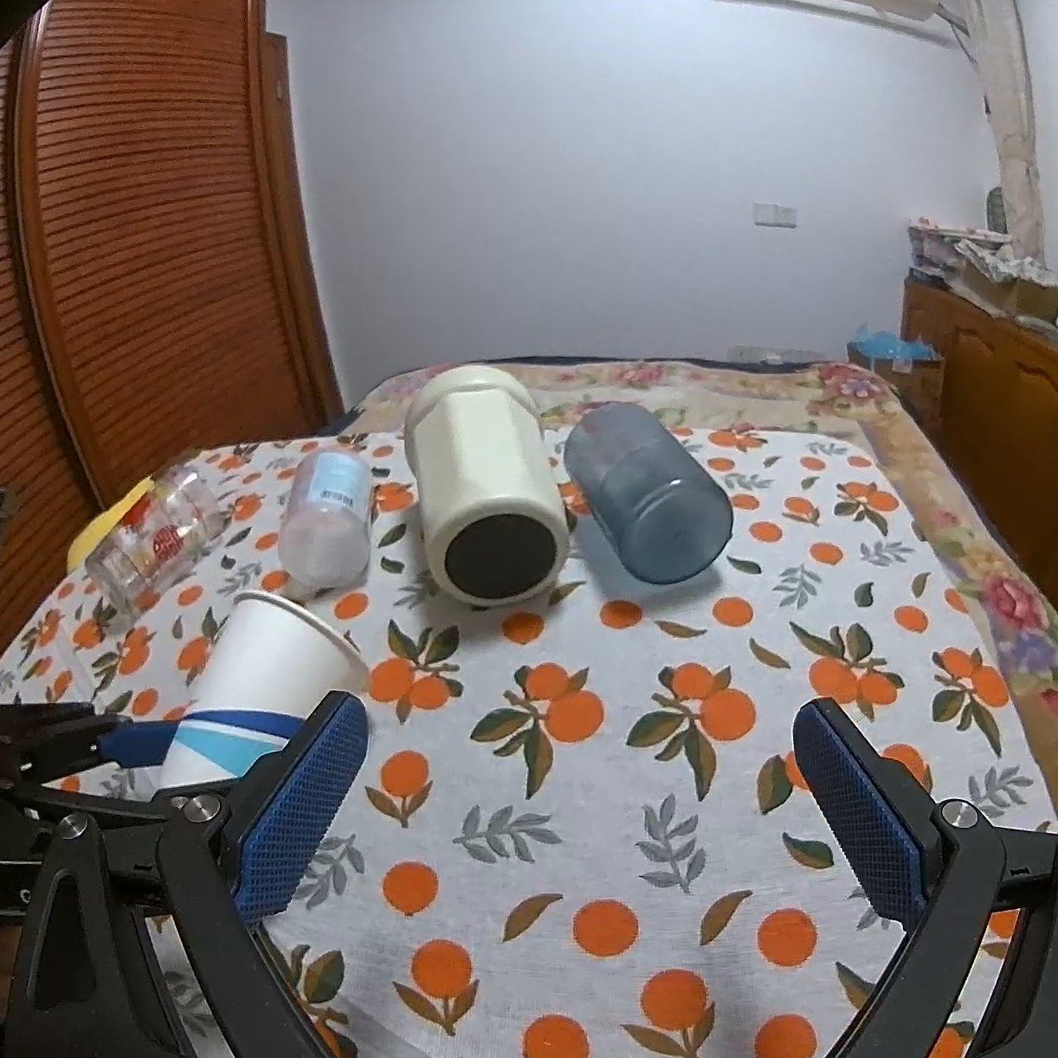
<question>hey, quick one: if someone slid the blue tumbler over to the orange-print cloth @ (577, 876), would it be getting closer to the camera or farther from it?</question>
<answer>Closer.</answer>
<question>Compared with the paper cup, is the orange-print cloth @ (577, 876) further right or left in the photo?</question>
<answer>Right.</answer>
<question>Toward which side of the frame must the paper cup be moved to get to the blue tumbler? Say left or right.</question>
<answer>Right.</answer>
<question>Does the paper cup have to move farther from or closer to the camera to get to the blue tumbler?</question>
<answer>Farther.</answer>
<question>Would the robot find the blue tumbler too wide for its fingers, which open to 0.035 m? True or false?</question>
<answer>True.</answer>
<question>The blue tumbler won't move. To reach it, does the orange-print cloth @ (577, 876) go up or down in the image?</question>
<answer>Up.</answer>
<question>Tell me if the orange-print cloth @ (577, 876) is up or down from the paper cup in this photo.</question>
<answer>Down.</answer>
